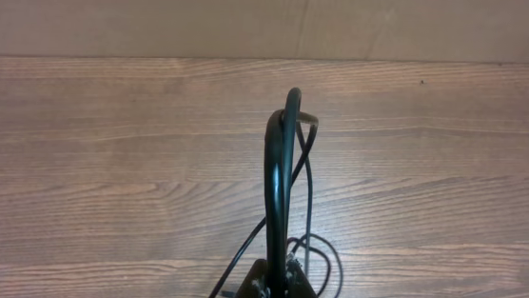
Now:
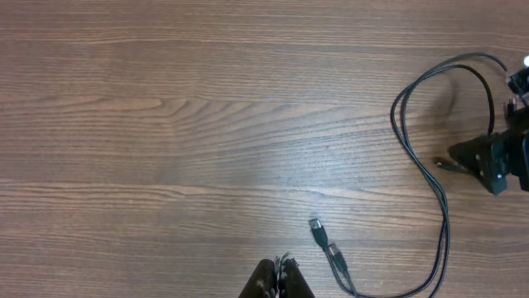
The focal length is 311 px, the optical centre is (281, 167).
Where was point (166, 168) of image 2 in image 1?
[159, 245]
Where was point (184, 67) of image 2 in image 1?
[176, 155]
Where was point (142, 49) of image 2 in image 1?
[140, 142]
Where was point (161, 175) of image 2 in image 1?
[154, 251]
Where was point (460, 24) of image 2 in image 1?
[399, 111]
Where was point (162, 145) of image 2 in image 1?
[156, 223]
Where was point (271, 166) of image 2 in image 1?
[254, 236]
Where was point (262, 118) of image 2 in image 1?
[244, 195]
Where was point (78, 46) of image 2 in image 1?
[85, 143]
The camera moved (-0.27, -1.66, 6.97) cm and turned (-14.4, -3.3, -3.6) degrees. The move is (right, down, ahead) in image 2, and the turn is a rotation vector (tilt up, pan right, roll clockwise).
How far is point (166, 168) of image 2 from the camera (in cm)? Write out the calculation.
In image 1: (159, 245)
Lens distortion: small
Without the rotation = (159, 245) rotated by (14.4, 3.3, 3.6) degrees = (180, 158)
Shift in x = 180 - 166 = 14 px
Pixels from centre = 180 - 281 = -101 px
Depth = (focal length * move right - pixels from centre * move ahead) / shift = (311 * (-0.27) - (-101) * 6.97) / 14 = (-83.97 - (-703.97)) / 14 = 620 / 14 = 44.3 cm
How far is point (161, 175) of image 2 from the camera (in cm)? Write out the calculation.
In image 1: (154, 251)
Lens distortion: small
Without the rotation = (154, 251) rotated by (14.4, 3.3, 3.6) degrees = (176, 163)
Shift in x = 176 - 161 = 15 px
Pixels from centre = 176 - 281 = -105 px
Depth = (focal length * move right - pixels from centre * move ahead) / shift = (311 * (-0.27) - (-105) * 6.97) / 15 = (-83.97 - (-731.85)) / 15 = 647.88 / 15 = 43.2 cm
